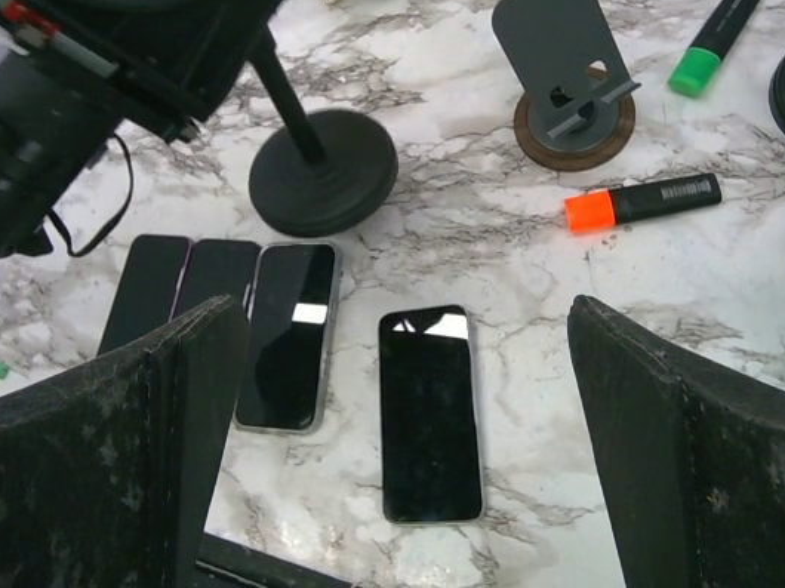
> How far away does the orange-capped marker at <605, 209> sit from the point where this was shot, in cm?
41.2 cm
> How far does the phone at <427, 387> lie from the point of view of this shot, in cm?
41.2 cm
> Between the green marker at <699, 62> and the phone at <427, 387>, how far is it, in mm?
313 mm
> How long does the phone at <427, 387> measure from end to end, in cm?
14.3 cm
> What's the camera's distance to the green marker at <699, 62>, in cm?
43.1 cm
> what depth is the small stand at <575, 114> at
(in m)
0.402 m
